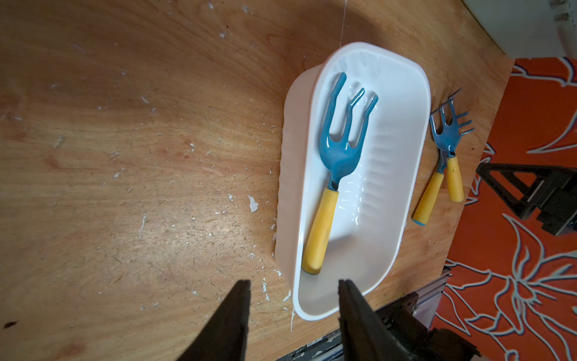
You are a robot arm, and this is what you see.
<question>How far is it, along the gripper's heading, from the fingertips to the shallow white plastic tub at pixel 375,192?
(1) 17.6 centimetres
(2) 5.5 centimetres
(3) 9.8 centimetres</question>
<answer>1</answer>
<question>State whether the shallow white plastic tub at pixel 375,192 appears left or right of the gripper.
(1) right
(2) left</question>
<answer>1</answer>
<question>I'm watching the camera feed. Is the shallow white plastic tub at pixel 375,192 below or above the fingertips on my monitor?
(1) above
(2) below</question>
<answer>1</answer>
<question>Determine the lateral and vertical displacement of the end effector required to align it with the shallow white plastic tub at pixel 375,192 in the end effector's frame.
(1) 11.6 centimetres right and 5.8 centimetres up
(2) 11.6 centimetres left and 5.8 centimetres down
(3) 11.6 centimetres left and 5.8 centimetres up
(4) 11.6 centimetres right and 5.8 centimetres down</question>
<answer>4</answer>
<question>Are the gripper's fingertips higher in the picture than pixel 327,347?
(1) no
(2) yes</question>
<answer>2</answer>
